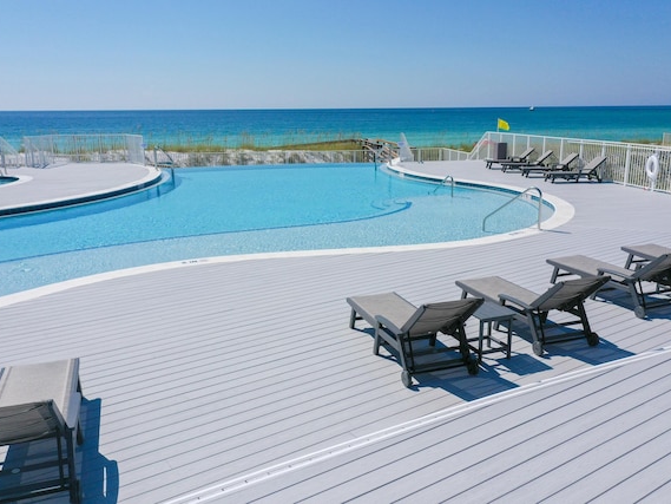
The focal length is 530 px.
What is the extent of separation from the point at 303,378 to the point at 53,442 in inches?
57.4

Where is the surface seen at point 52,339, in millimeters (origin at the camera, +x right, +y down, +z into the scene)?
(-2230, 688, 4179)

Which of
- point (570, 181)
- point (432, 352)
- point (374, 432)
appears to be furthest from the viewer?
point (570, 181)

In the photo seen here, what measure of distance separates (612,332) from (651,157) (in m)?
8.13

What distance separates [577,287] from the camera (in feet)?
12.5

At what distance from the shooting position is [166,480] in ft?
8.24

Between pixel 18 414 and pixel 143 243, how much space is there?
677 cm

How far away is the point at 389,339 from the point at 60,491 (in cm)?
209

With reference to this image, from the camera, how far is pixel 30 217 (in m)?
10.7

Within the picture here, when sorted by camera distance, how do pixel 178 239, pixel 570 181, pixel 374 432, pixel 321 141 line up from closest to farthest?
1. pixel 374 432
2. pixel 178 239
3. pixel 570 181
4. pixel 321 141

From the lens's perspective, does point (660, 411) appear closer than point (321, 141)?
Yes

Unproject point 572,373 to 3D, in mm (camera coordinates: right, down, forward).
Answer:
(1591, 815, 3523)

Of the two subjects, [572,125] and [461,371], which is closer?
[461,371]

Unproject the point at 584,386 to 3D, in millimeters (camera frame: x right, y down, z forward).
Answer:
(1586, 857, 3345)

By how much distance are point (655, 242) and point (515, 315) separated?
4222 mm

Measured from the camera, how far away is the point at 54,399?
2.71 meters

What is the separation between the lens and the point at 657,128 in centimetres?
6907

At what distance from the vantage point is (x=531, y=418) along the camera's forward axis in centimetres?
298

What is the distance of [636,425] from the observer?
2893 mm

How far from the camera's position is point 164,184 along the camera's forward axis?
1518cm

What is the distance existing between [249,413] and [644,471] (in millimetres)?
2060

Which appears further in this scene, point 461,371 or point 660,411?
point 461,371

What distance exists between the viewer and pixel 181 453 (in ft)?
8.93
